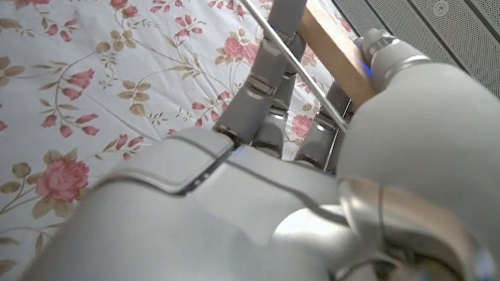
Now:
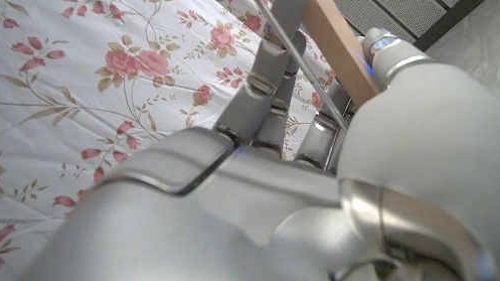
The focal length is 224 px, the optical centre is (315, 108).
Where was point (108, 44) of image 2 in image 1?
[228, 33]
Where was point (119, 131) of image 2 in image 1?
[218, 98]
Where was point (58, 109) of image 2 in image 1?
[187, 69]
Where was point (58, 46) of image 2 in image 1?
[199, 26]
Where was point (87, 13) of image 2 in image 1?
[221, 7]
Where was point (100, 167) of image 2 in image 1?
[199, 119]
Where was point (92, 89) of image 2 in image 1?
[210, 61]
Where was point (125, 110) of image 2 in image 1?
[226, 83]
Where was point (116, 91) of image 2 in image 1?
[224, 67]
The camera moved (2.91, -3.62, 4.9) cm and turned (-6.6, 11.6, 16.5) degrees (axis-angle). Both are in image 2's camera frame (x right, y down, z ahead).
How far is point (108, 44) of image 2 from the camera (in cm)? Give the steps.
In image 1: (228, 33)
Lens distortion: small, but non-square pixels can throw off triangulation
Depth by eye ≈ 42.8 cm
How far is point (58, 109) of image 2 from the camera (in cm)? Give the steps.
In image 1: (187, 69)
Lens distortion: small
With the camera's turn undone = (187, 69) rotated by (6.6, -11.6, -16.5) degrees = (104, 86)
Shift in x = 104 - 58 = 46 px
Pixels from centre = 104 - 315 = -211 px
Depth = (focal length * move right - pixels from centre * move ahead) / shift = (224 * 2.91 - (-211) * 4.9) / 46 = (651.84 - (-1033.9)) / 46 = 1685.74 / 46 = 36.6 cm
